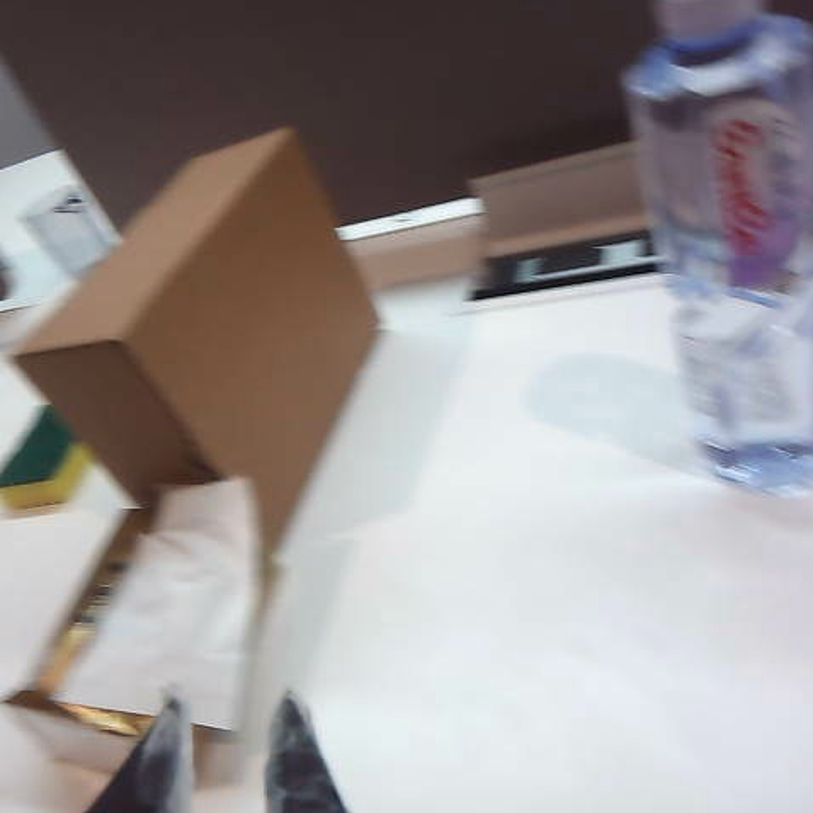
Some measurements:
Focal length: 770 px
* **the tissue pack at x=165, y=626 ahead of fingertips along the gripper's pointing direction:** 0.210 meters.
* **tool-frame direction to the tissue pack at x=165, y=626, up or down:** Down.
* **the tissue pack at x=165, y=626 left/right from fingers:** 0.068 meters left.
